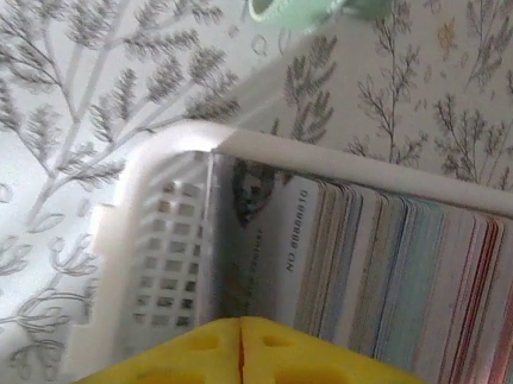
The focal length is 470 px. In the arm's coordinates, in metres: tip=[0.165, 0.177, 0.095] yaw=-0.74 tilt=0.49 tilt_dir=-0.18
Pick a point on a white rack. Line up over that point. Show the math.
White rack: at (151, 238)
Spot straight below the gripper: (142, 223)
Error right in the picture ≈ 0.003 m
Error up in the picture ≈ -0.007 m
Picture right, in the arm's axes = (cos(yaw), sin(yaw)) = (cos(-0.74), sin(-0.74)) = (0.738, -0.674)
Picture up, in the arm's axes = (-sin(yaw), cos(yaw)) = (0.674, 0.738)
Move = error right · picture right + error up · picture up = 0.003 · (0.738, -0.674) + (-0.007) · (0.674, 0.738) = (-0.003, -0.007) m
New position = tip + move = (0.165, 0.177) + (-0.003, -0.007) = (0.162, 0.170) m
Length of the move = √((-0.003)² + (-0.007)²) = 0.008 m
Lined up before moving (within 0.02 m)? 0.008 < 0.02, so yes
